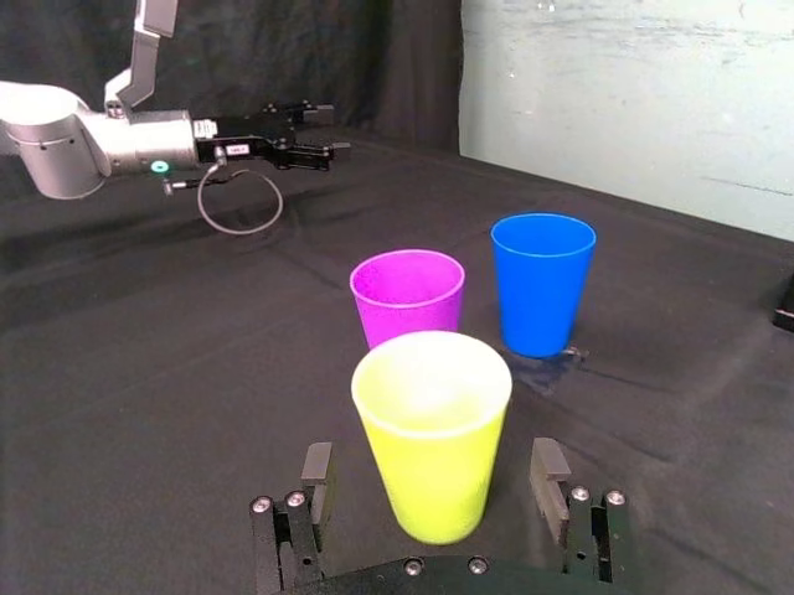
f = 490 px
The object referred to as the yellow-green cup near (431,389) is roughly 3.7 inches long.
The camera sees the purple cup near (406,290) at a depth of 12.2 inches.
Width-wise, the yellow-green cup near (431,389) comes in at 2.1 inches.
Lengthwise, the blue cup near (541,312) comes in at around 3.8 inches.
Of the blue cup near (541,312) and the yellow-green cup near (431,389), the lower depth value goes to the yellow-green cup.
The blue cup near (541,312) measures 2.0 inches across.
